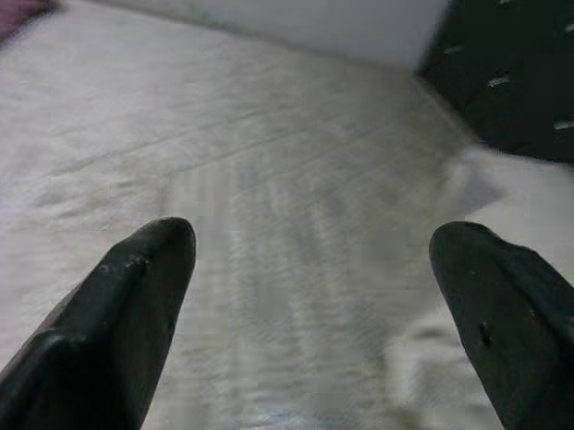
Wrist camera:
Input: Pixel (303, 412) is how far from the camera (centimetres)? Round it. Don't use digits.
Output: thirty-nine centimetres
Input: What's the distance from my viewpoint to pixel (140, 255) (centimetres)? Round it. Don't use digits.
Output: seven centimetres
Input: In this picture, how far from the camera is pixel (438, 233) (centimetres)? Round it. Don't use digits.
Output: ten centimetres
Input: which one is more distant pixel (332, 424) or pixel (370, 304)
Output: pixel (370, 304)
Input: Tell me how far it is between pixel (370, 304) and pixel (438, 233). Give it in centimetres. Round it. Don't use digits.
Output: forty-five centimetres
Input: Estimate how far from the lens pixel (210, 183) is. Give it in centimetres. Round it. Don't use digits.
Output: sixty-four centimetres
